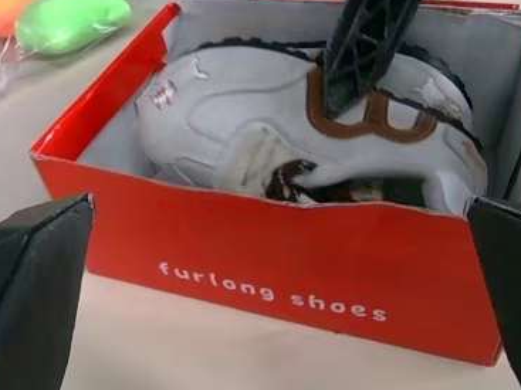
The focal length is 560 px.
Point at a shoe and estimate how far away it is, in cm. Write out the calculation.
Location: (233, 121)
Edges: (136, 108), (471, 134)
Size in pixels = sqrt((471 - 136)**2 + (134 - 108)**2) = 336 px
Actual size ~ 14.9 cm
Distance = focal length * actual size / size in pixels = 560 * 14.9 / 336 = 24.8 cm
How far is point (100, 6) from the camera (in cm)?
44.1
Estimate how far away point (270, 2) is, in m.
0.299
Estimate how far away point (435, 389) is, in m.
0.211
